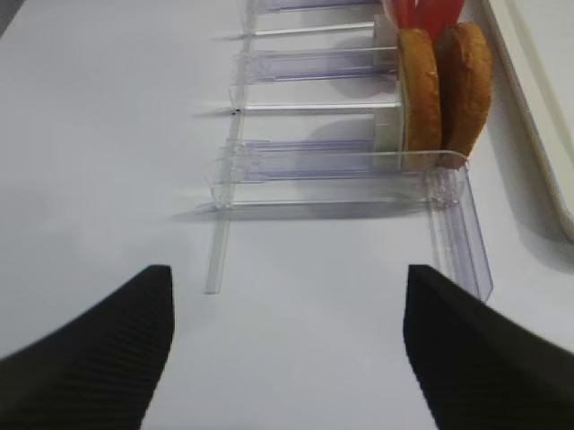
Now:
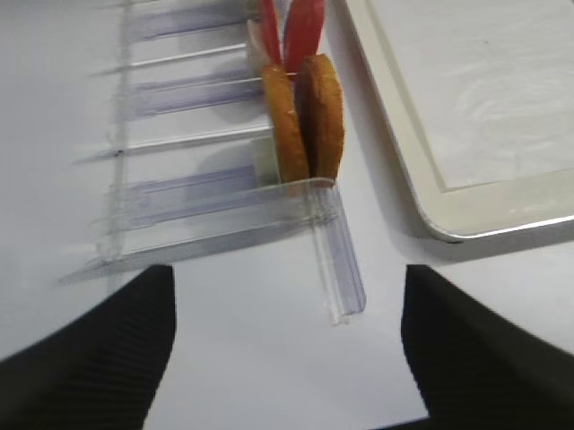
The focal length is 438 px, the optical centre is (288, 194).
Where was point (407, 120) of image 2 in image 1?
[545, 114]
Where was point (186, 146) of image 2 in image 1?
[301, 113]
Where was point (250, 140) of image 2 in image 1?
[368, 114]
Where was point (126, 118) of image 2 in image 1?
[245, 81]
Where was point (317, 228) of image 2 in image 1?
[434, 212]
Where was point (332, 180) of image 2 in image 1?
[464, 156]
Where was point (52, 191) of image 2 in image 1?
[170, 138]
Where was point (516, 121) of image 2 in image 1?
out of view
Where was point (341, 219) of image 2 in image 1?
[464, 205]
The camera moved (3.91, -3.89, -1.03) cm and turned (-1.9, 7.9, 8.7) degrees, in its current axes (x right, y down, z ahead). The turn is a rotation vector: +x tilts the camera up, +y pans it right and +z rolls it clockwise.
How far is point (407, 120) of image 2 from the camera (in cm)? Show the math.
Same point in image 1: (545, 114)
Lens distortion: small
With the camera's turn undone = (545, 114) rotated by (1.9, -7.9, -8.7) degrees = (456, 73)
Parallax in x = 456 − 407 = 49 px
Pixels from centre = 456 − 288 = 168 px
Depth = (focal length × move right − pixels from centre × move ahead) ÷ parallax = (438 × 3.91 − 168 × (-1.03)) ÷ 49 = (1712.58 − (-173.04)) ÷ 49 = 1885.62 ÷ 49 = 38.5 cm
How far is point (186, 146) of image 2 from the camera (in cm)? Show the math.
Same point in image 1: (301, 113)
Lens distortion: small
With the camera's turn undone = (301, 113) rotated by (1.9, -7.9, -8.7) degrees = (227, 101)
Parallax in y = 101 − 146 = -45 px
Pixels from centre = 101 − 194 = -93 px
Depth = (focal length × move down − pixels from centre × move ahead) ÷ parallax = (438 × (-3.89) − (-93) × (-1.03)) ÷ (-45) = (-1703.82 − 95.79) ÷ (-45) = -1799.61 ÷ (-45) = 40.0 cm
